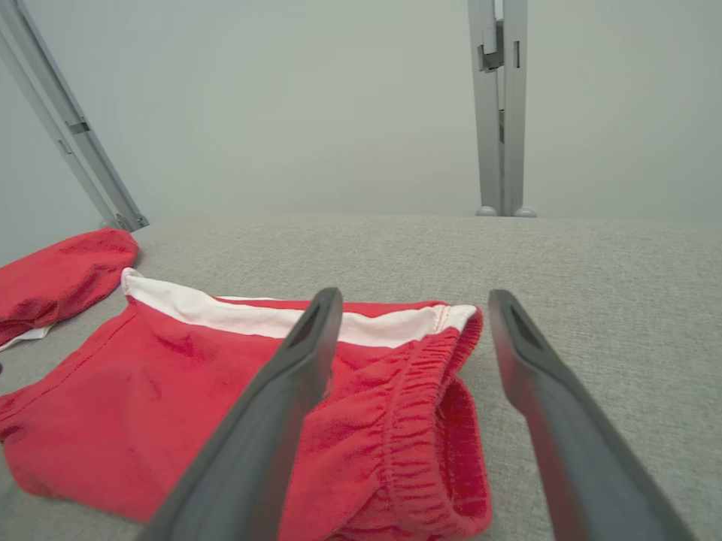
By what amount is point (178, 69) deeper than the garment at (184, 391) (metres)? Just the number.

0.528

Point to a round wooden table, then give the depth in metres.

not in view

